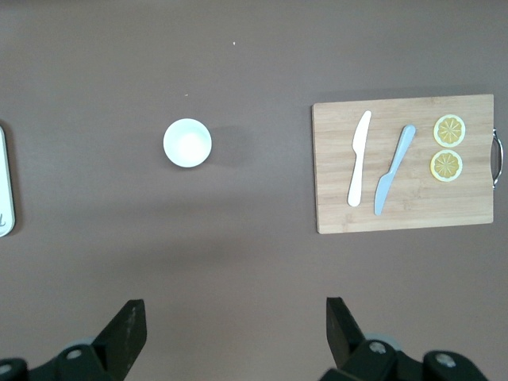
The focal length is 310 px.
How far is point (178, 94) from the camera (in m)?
0.560
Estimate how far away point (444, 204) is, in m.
0.559
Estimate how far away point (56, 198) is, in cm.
57.0
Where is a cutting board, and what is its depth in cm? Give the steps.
Pixel: (429, 202)
Endpoints: (314, 168), (490, 158)
Size in pixels = sqrt((490 - 314)**2 + (168 - 158)**2) = 176 px
Actual size ~ 32.1 cm
Distance = focal length * actual size / size in pixels = 310 * 32.1 / 176 = 56.5 cm
